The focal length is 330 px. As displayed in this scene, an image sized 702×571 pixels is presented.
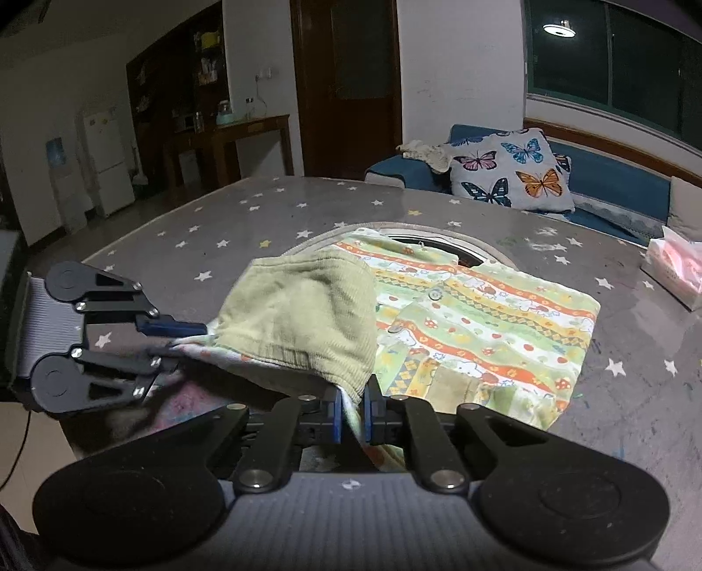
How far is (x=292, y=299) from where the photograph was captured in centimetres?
18.4

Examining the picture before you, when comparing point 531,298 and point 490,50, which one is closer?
point 531,298

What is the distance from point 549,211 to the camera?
128.7 centimetres

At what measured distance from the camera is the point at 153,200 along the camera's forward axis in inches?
138.63

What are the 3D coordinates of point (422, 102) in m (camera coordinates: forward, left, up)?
(1.761, -0.450, 1.293)

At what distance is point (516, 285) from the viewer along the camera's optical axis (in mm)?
338

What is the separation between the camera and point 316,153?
8.090 feet

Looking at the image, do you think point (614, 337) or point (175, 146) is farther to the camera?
point (175, 146)

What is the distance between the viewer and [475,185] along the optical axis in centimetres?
137.4

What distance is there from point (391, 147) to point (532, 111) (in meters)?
1.111

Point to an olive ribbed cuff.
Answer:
(303, 321)

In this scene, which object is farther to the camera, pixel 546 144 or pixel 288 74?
pixel 288 74

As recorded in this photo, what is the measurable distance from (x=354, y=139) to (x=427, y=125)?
0.683m

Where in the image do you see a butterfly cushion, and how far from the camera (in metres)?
(509, 174), 1.321 metres

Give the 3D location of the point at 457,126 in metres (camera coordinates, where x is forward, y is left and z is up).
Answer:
(1.671, -0.632, 1.070)

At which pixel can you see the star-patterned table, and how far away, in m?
(246, 220), 0.550 m

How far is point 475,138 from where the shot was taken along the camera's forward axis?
1488mm

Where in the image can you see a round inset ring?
[439, 240]

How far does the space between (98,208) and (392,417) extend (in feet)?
15.760

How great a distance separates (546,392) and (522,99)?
1.973 m

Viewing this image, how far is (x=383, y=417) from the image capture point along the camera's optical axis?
9.6 cm

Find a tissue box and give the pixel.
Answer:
(671, 272)
